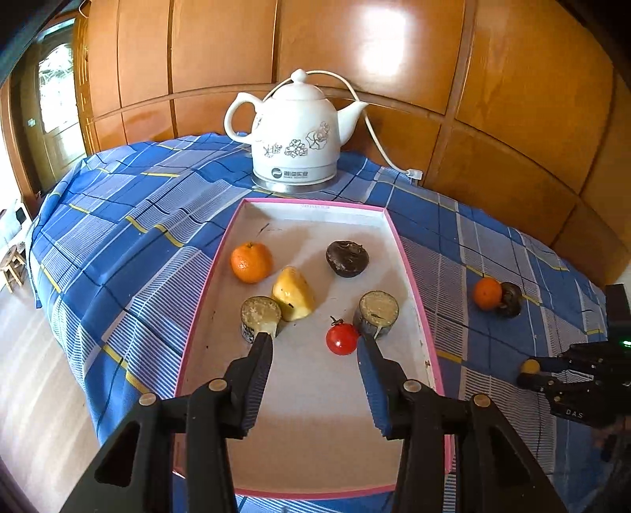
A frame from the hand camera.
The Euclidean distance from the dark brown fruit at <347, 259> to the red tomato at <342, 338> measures 3.5in.
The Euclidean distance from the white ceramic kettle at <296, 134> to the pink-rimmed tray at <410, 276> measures 9.7in.
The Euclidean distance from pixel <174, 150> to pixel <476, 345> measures 30.2in.
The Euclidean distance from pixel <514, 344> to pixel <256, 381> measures 11.8in.
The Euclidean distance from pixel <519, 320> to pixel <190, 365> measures 15.1in.
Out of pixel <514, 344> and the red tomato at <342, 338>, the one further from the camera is pixel <514, 344>.
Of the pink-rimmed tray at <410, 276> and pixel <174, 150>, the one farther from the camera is pixel <174, 150>.
